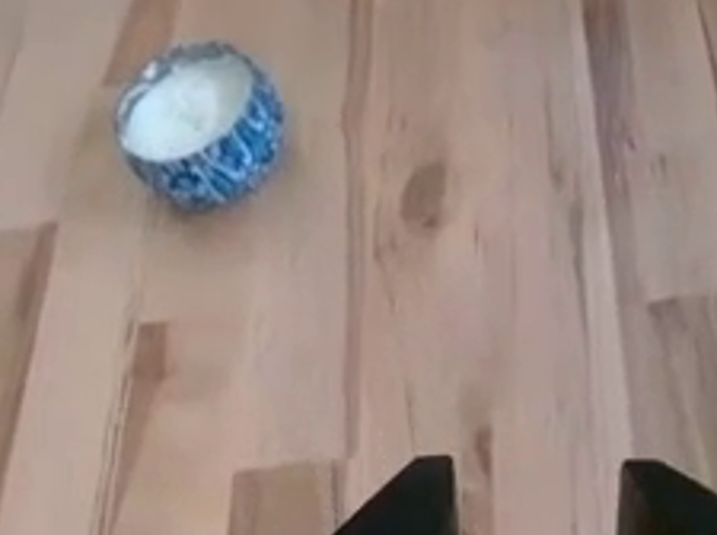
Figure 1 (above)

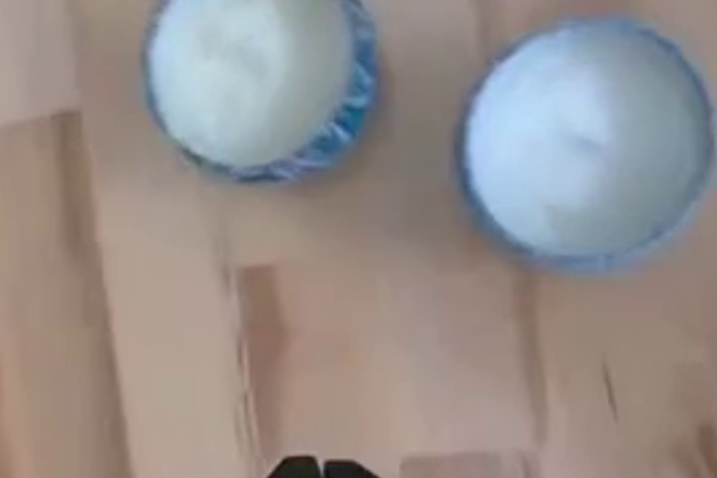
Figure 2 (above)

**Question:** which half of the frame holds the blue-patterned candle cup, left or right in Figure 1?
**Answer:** left

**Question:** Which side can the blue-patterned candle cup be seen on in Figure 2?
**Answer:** right

